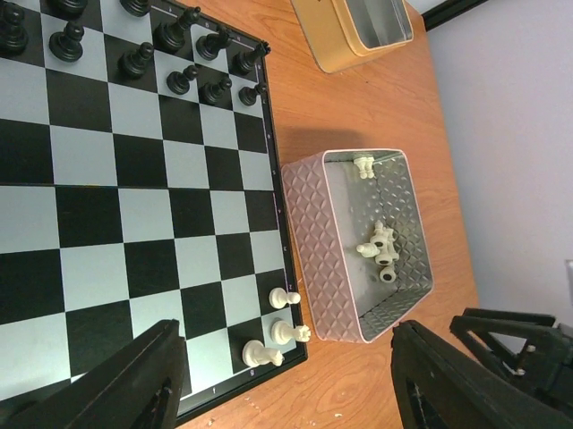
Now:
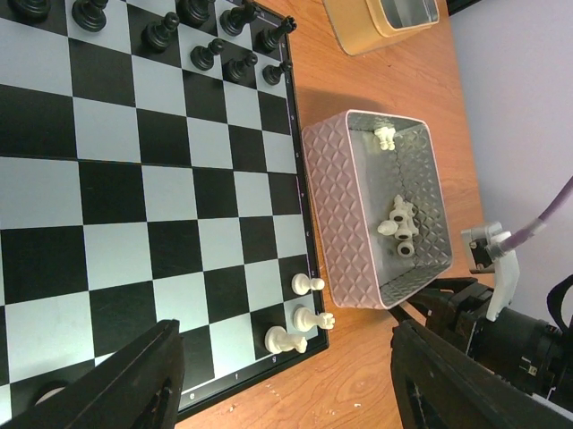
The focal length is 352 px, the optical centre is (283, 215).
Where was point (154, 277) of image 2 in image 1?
[131, 296]
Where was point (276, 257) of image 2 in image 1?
[253, 273]
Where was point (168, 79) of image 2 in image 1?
[145, 105]
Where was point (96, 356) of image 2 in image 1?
[72, 375]
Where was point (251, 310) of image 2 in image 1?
[228, 325]
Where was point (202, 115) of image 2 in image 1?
[179, 138]
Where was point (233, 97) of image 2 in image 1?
[209, 119]
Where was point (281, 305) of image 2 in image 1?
[259, 319]
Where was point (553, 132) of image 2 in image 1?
[527, 143]
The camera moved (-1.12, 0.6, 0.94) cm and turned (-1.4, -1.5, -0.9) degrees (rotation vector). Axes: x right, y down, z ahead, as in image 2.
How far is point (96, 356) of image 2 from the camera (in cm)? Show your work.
Match in image 1: (72, 375)
Lens distortion: small
Corrected for the turn = (72, 375) rotated by (1.4, 1.5, 0.9) degrees = (84, 359)
Disparity in x = 84 − 96 = -12 px
Pixels from centre = 84 − 283 = -199 px
Depth = (focal length × move right − pixels from centre × move ahead) / disparity = (352 × (-1.12) − (-199) × 0.94) / (-12) = (-394.24 − (-187.06)) / (-12) = -207.18 / (-12) = 17.3 cm
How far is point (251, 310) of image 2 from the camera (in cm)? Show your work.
Match in image 1: (228, 325)
Lens distortion: small
Corrected for the turn = (228, 325) rotated by (1.4, 1.5, 0.9) degrees = (236, 314)
Disparity in x = 236 − 251 = -15 px
Pixels from centre = 236 − 283 = -47 px
Depth = (focal length × move right − pixels from centre × move ahead) / disparity = (352 × (-1.12) − (-47) × 0.94) / (-15) = (-394.24 − (-44.18)) / (-15) = -350.06 / (-15) = 23.3 cm
